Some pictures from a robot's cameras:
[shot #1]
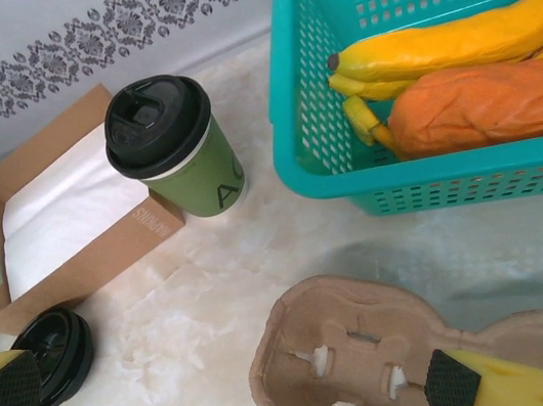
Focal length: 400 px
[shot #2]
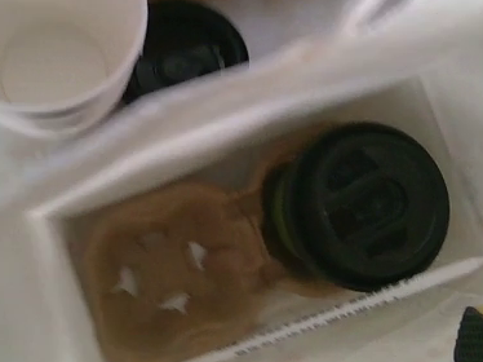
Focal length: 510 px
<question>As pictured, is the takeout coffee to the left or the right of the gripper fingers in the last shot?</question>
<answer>right</answer>
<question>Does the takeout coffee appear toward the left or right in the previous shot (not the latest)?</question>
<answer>left</answer>
